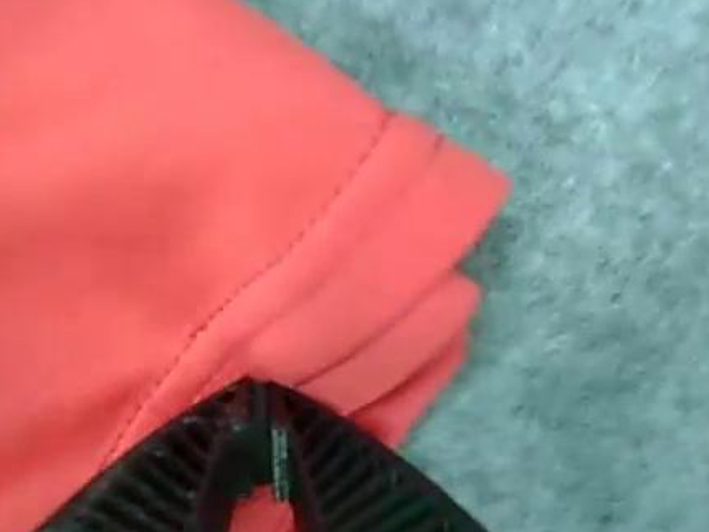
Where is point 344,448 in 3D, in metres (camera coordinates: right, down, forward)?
(-0.001, 0.027, 0.108)

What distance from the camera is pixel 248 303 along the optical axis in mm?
120

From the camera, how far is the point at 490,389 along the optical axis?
0.444ft

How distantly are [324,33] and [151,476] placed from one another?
69 mm

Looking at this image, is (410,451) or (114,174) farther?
(410,451)

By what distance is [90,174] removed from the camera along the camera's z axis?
0.113 m

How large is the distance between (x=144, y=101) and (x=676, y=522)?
0.125m

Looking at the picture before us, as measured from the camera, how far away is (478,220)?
0.120 m

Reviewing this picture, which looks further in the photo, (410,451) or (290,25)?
(410,451)

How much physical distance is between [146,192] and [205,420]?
0.036 m

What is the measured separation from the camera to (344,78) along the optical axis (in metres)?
0.115

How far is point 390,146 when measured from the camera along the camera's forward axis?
115mm

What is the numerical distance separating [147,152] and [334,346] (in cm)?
4.2

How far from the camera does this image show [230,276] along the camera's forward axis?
0.120 m

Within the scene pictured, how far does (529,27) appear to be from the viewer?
11.6cm

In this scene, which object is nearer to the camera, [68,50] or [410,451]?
[68,50]

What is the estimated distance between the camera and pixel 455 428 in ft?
0.450

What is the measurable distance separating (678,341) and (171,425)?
0.089m

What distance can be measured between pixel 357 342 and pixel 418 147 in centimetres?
3.3

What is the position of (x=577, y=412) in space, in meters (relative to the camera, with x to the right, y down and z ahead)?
(0.041, 0.027, 0.138)

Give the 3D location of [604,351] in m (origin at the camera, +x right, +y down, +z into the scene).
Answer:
(0.044, 0.015, 0.135)
